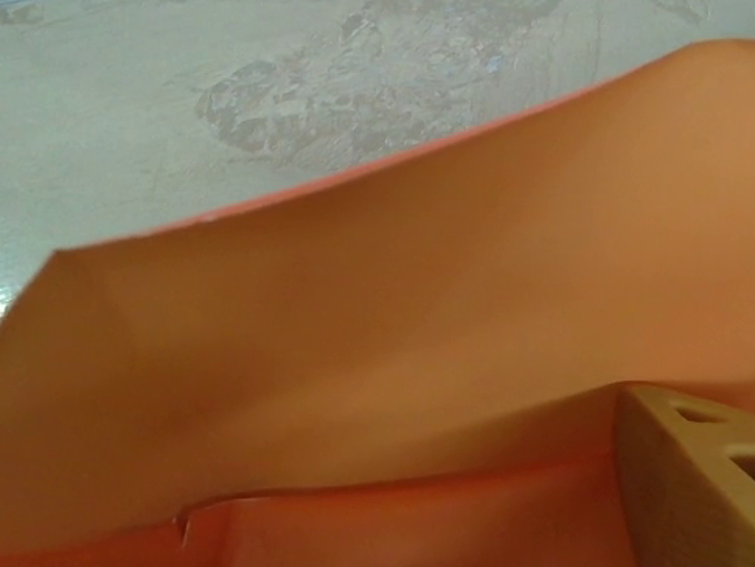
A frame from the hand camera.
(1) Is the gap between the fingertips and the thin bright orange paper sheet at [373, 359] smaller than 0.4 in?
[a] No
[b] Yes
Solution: [a]
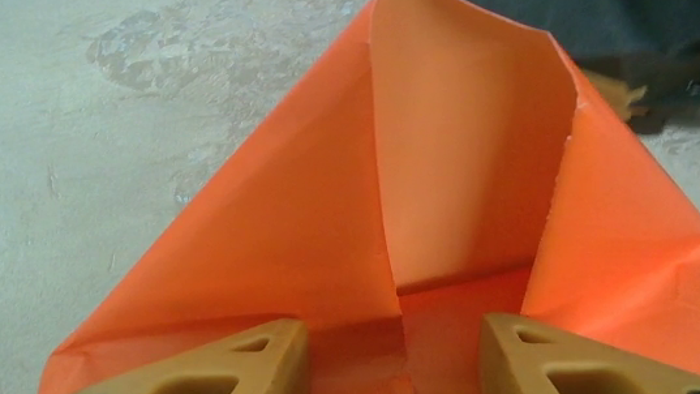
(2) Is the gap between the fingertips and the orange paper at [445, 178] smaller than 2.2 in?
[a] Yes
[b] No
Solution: [a]
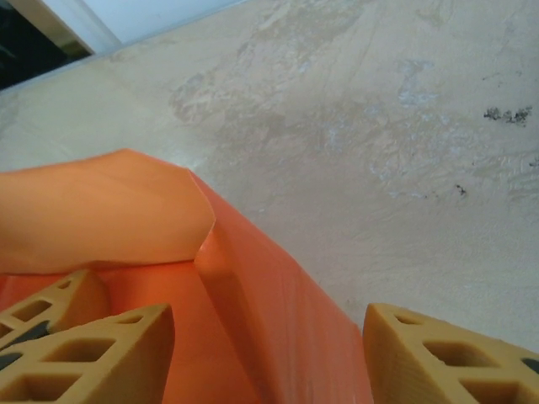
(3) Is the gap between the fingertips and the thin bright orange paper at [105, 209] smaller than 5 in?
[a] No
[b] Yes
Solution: [b]
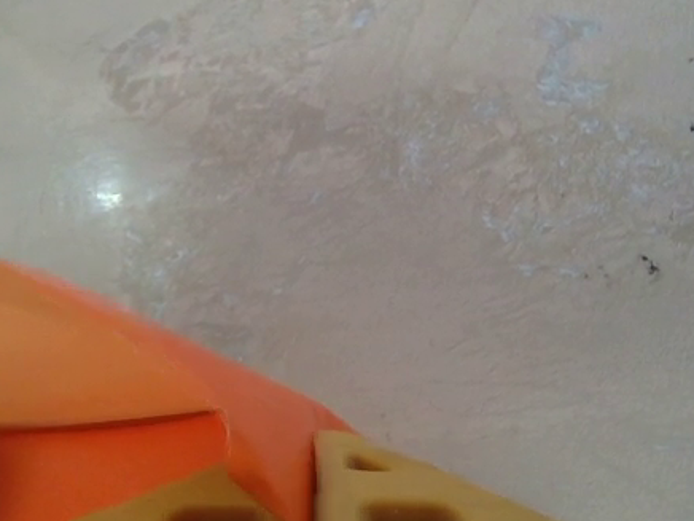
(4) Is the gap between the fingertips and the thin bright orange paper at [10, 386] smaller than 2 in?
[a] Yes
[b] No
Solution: [b]
